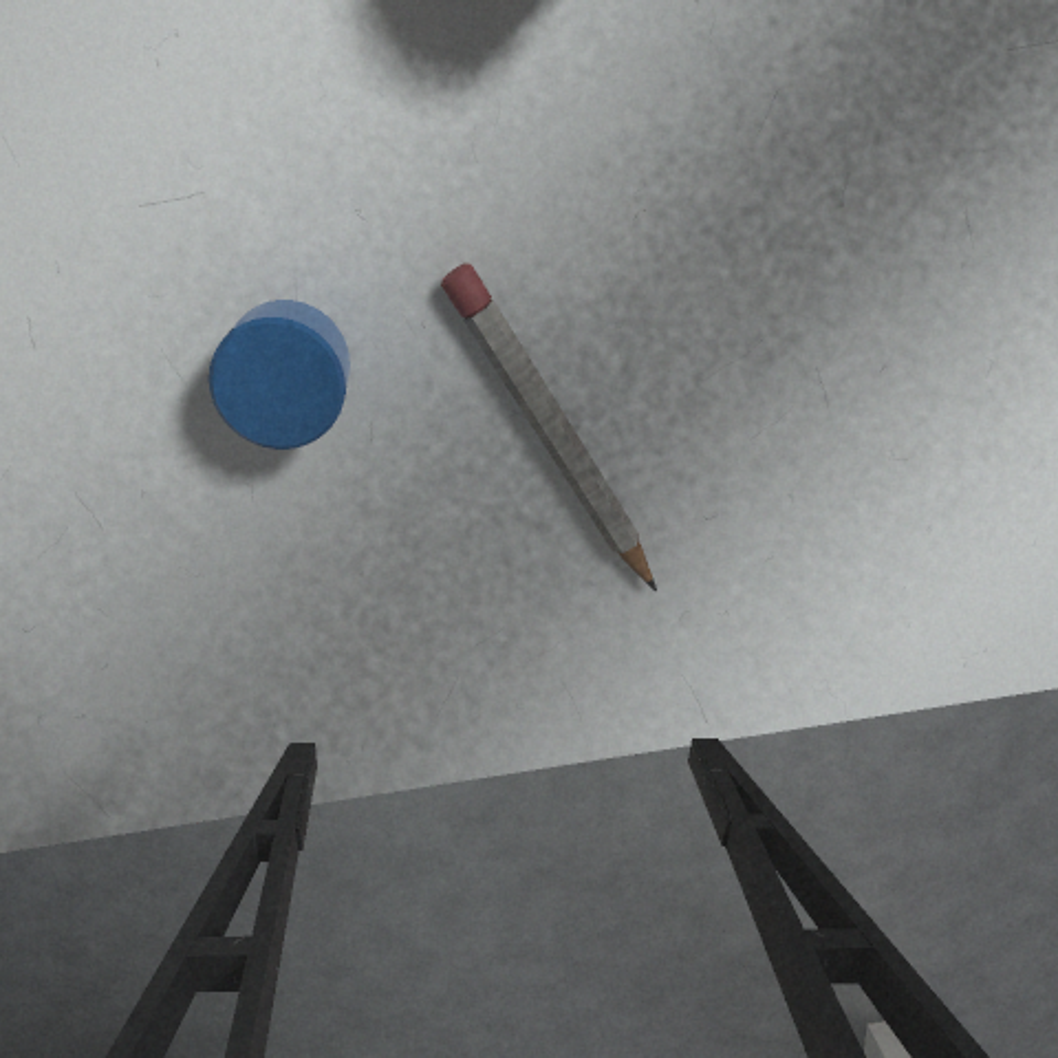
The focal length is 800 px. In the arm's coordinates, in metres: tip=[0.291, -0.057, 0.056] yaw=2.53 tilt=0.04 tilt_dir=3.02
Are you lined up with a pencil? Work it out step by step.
Pencil: pixel (545, 415)
Where the gripper would land: (449, 453)
Gap right in the picture: about 0.025 m
Gap up in the picture: about 0.013 m
Picture right, in the arm's axes = (cos(yaw), sin(yaw)) = (cos(2.53), sin(2.53)) = (-0.819, 0.574)
Picture up, in the arm's axes = (-sin(yaw), cos(yaw)) = (-0.574, -0.819)
Move = gap right * picture right + gap up * picture up = 0.025 * (-0.819, 0.574) + 0.013 * (-0.574, -0.819) = (-0.028, 0.004) m
New position = tip + move = (0.291, -0.057) + (-0.028, 0.004) = (0.263, -0.053) m
Length of the move = sqrt((-0.028)^2 + 0.004^2) = 0.028 m
Lined up (within 0.02 m)? 0.028 >= 0.02, so no
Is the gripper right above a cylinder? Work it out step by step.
Cylinder: pixel (281, 375)
Where the gripper would land: (449, 453)
Gap right in the picture: about -0.042 m
Gap up in the picture: about 0.030 m
Picture right, in the arm's axes = (cos(yaw), sin(yaw)) = (cos(2.53), sin(2.53)) = (-0.819, 0.574)
Picture up, in the arm's axes = (-sin(yaw), cos(yaw)) = (-0.574, -0.819)
Move = gap right * picture right + gap up * picture up = -0.042 * (-0.819, 0.574) + 0.030 * (-0.574, -0.819) = (0.017, -0.049) m
New position = tip + move = (0.291, -0.057) + (0.017, -0.049) = (0.308, -0.106) m
Length of the move = sqrt(0.017^2 + (-0.049)^2) = 0.052 m
Lined up (within 0.02 m)? 0.052 >= 0.02, so no
